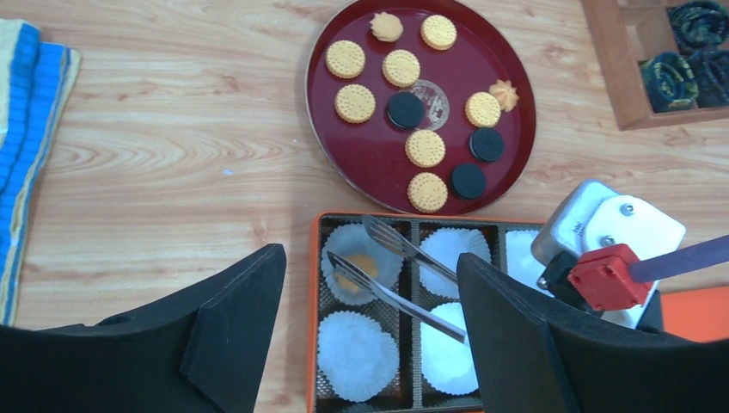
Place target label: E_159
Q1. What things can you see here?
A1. Cookies, a dark red plate, a divided box with white paper liners, metal tongs, a blue striped cloth, a brown box with dark rolled items and black gripper fingers.

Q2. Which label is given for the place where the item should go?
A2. E_159

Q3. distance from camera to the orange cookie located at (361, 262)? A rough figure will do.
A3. 40cm

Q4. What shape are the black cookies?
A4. Round

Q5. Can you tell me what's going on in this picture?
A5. A gripper holding metal tongs reaches over a divided box with paper liners, next to a plate of treats on a wooden surface.

